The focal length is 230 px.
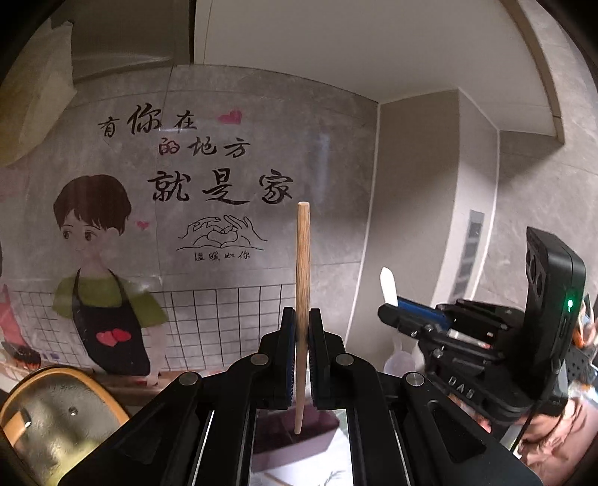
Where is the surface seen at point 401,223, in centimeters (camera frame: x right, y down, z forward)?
(18.2, -5.2, 38.5)

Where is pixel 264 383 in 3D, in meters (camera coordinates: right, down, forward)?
(-0.012, 0.044, 0.068)

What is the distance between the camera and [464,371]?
0.325ft

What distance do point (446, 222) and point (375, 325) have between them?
263 mm

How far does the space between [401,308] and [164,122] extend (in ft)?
1.258

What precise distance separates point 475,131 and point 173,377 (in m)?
0.754

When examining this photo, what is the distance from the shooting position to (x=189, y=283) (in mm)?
356

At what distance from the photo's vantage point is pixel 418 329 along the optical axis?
14.8 cm

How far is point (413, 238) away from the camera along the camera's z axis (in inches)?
14.15

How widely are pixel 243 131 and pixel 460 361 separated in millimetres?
382

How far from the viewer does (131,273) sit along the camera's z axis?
0.307 meters

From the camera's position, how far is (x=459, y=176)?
26.9 centimetres

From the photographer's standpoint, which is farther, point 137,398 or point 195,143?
point 137,398

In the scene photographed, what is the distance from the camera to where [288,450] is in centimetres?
28.4

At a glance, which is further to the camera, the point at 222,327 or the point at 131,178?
the point at 222,327

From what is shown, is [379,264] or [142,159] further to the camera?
[379,264]

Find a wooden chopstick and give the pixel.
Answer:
[302,284]

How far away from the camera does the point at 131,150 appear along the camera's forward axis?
0.253 meters
